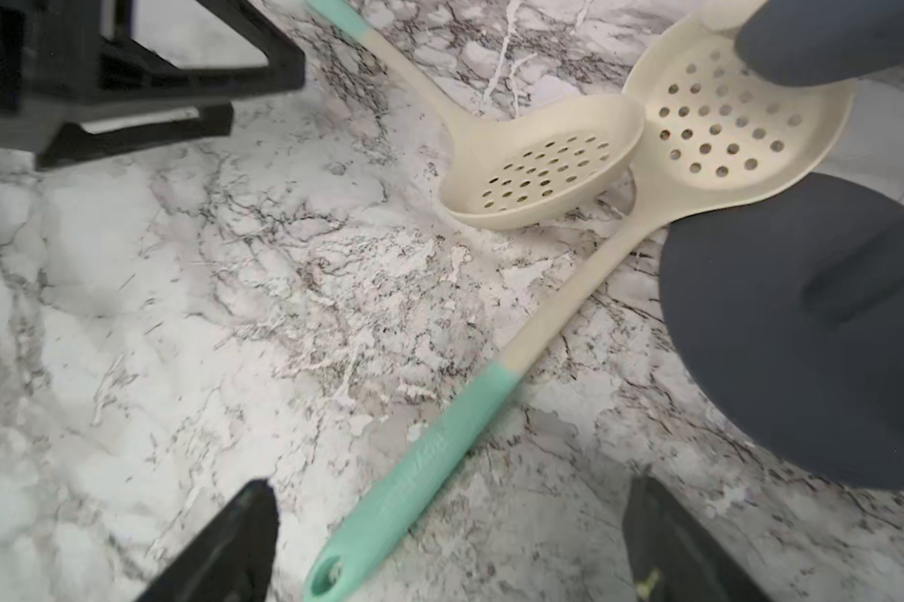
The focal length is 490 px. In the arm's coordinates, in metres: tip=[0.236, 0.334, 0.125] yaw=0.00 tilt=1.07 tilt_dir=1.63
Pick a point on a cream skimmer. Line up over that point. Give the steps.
Cream skimmer: at (527, 354)
Going straight down, the gripper lands at: (485, 553)
Gap right in the picture: about 0.021 m
Gap up in the picture: about 0.068 m
Picture right, in the arm's axes = (cos(yaw), sin(yaw)) = (cos(0.00), sin(0.00)) = (1.000, 0.000)
Picture up, in the arm's axes = (-sin(yaw), cos(yaw)) = (0.000, 1.000)
Move = gap right * picture right + gap up * picture up = 0.021 * (1.000, 0.000) + 0.068 * (0.000, 1.000) = (0.021, 0.068) m
Goal = tip + move = (0.236, 0.334) + (0.021, 0.068) = (0.257, 0.402) m
Distance to move = sqrt(0.021^2 + 0.068^2) = 0.071 m
Lined up to begin with (within 0.02 m)? 0.071 >= 0.02, so no
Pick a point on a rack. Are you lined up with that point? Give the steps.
Rack: at (829, 325)
Going straight down, the gripper lands at: (485, 553)
Gap right in the picture: about 0.156 m
Gap up in the picture: about 0.081 m
Picture right, in the arm's axes = (cos(yaw), sin(yaw)) = (cos(0.00), sin(0.00)) = (1.000, 0.000)
Picture up, in the arm's axes = (-sin(yaw), cos(yaw)) = (0.000, 1.000)
Move = gap right * picture right + gap up * picture up = 0.156 * (1.000, 0.000) + 0.081 * (0.000, 1.000) = (0.156, 0.081) m
Goal = tip + move = (0.236, 0.334) + (0.156, 0.081) = (0.392, 0.415) m
Distance to move = sqrt(0.156^2 + 0.081^2) = 0.176 m
Lined up (within 0.02 m)? 0.176 >= 0.02, so no
